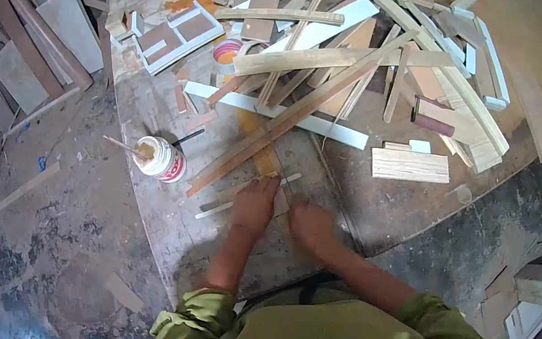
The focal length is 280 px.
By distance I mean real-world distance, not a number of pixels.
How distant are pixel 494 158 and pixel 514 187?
1546 millimetres

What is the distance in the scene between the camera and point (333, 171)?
55.6 cm

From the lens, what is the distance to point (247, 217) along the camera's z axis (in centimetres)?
47.5

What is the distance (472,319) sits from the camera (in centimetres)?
124.3

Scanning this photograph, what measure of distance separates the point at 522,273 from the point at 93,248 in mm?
3117

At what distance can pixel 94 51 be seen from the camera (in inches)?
62.20

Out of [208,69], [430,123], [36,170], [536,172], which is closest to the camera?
[430,123]

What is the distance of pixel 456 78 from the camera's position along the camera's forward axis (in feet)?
1.845

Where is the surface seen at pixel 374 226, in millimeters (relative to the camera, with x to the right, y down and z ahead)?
(208, 111, 519)

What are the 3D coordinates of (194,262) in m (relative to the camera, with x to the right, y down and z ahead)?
(-0.172, 0.207, 0.580)

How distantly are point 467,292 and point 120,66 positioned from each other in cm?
206.9

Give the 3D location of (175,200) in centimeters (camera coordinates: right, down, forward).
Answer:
(-22.1, 7.0, 61.0)

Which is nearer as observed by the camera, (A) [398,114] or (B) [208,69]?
(A) [398,114]

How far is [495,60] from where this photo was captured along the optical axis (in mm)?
579

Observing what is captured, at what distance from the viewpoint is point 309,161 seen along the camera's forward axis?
2.059ft

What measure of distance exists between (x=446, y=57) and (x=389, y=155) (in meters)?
0.340

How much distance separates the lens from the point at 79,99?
172.9 centimetres

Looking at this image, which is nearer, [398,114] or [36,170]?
[398,114]

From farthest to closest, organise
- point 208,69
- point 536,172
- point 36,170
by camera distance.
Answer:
point 36,170 > point 536,172 > point 208,69

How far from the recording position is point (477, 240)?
1.359 meters

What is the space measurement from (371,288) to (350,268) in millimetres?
52

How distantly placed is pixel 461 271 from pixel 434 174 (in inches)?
50.63

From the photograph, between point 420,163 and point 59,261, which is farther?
point 59,261
